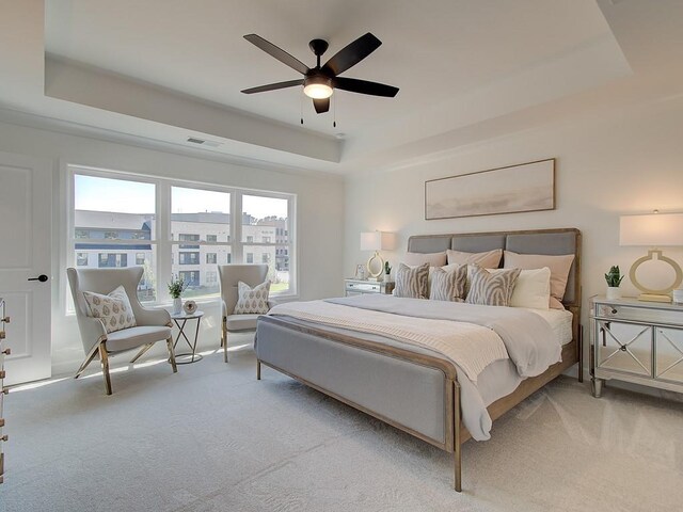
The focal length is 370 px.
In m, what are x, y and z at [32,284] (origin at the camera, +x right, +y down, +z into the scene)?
(-2.89, 0.26, 3.43)

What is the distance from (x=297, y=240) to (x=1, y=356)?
12.9 ft

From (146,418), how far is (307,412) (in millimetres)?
1190

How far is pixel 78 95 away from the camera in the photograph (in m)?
3.13

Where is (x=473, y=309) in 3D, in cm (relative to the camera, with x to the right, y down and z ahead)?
(107, 44, 299)

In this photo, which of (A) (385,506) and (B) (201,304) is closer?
(A) (385,506)

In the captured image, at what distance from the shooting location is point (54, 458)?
2199mm

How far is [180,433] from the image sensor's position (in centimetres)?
250

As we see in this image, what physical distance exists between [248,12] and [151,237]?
2.93 meters

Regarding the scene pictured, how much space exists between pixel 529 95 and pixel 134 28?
3.16 metres

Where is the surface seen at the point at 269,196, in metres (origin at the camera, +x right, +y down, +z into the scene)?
(-1.08, -0.89, 5.49)

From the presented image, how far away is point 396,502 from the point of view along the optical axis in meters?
1.81

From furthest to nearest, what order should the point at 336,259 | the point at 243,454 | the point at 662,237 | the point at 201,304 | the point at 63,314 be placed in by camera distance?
the point at 336,259 > the point at 201,304 > the point at 63,314 > the point at 662,237 > the point at 243,454

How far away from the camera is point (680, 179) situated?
121 inches

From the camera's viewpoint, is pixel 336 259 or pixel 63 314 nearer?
pixel 63 314

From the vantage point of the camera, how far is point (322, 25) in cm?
256

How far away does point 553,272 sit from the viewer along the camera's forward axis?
3.54 metres

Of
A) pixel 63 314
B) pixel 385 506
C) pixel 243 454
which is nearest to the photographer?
pixel 385 506

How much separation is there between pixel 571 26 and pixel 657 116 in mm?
1361

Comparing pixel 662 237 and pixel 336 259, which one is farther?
pixel 336 259

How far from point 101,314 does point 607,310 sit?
4.48m

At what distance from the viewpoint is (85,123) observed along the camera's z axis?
364 centimetres

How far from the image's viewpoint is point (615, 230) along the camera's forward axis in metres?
3.40
